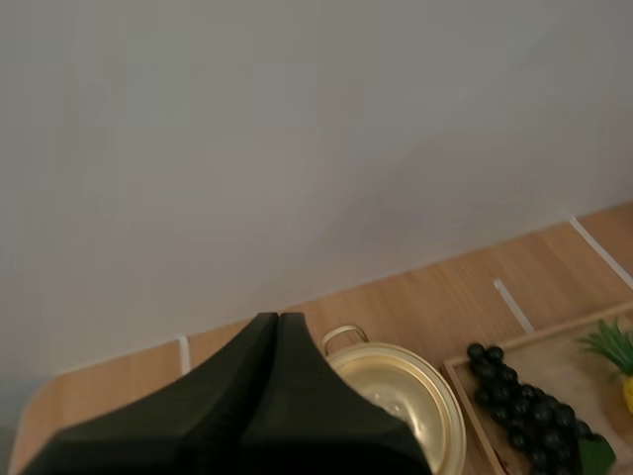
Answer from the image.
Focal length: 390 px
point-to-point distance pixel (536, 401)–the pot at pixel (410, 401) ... 0.138 metres
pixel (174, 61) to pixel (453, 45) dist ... 0.222 metres
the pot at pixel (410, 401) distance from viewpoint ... 0.394 metres
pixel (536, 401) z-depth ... 0.405 metres
